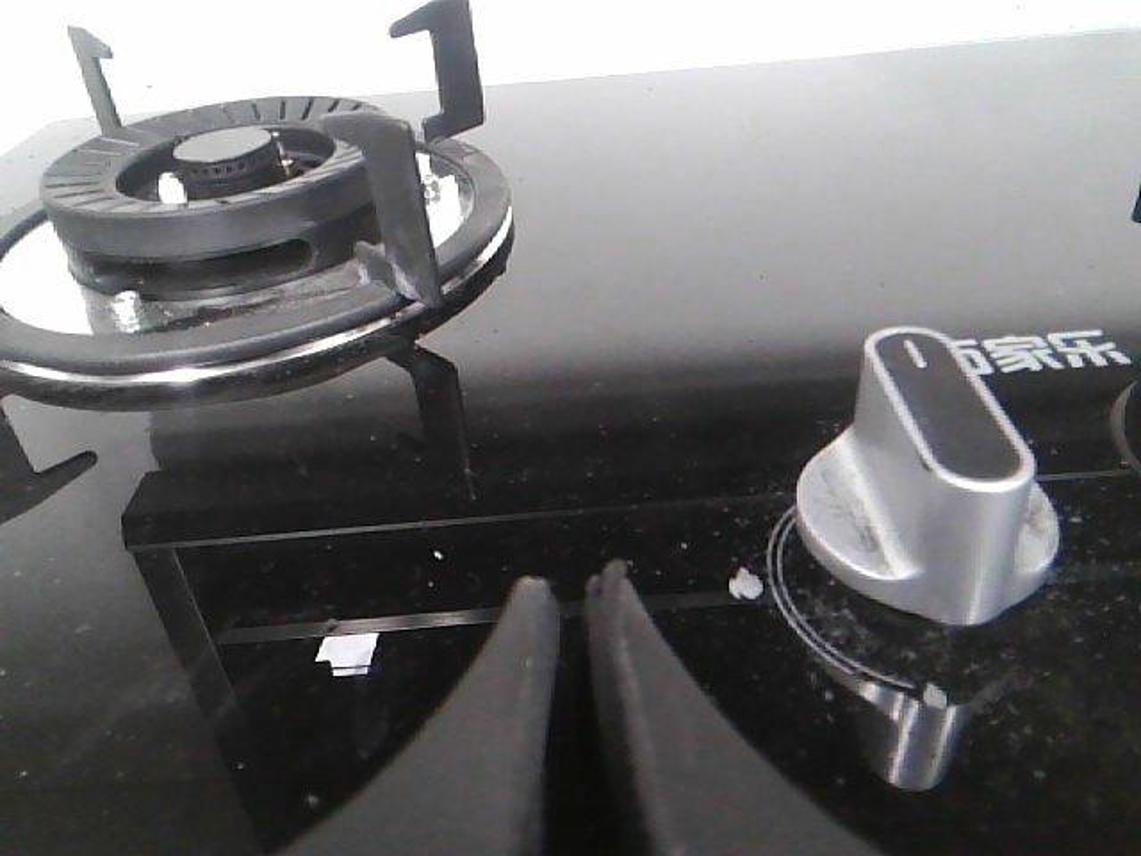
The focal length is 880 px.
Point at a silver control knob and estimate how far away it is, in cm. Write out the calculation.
Location: (927, 471)
Opposite edges: (887, 604), (988, 392)
Size in the image = sqrt((988 - 887)^2 + (604 - 392)^2) = 235 px
Physical size ≈ 3.9 cm
Depth = focal length * physical size / size in the image = 880 * 3.9 / 235 = 14.6 cm
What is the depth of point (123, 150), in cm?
35.5
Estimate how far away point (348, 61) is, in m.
0.547
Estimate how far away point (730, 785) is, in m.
0.071
